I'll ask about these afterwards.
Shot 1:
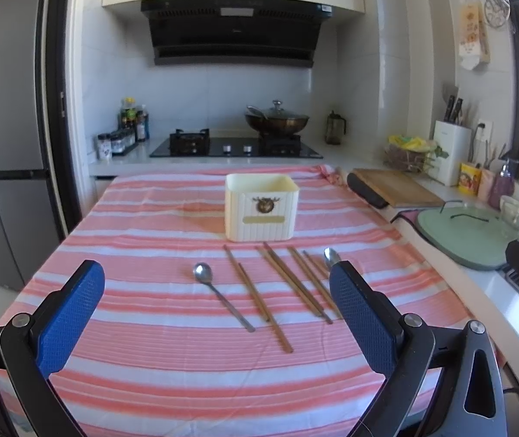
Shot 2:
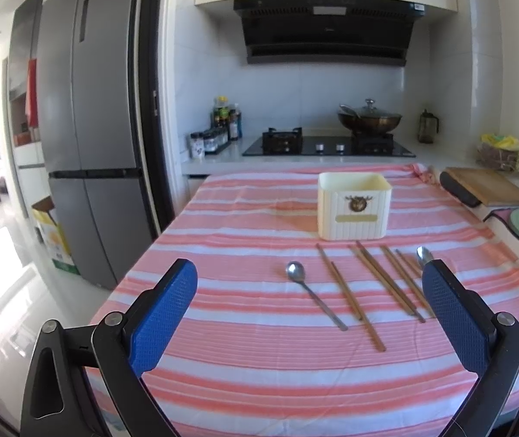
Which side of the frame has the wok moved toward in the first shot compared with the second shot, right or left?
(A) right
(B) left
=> (B)
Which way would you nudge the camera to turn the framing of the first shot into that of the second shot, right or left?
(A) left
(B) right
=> (A)
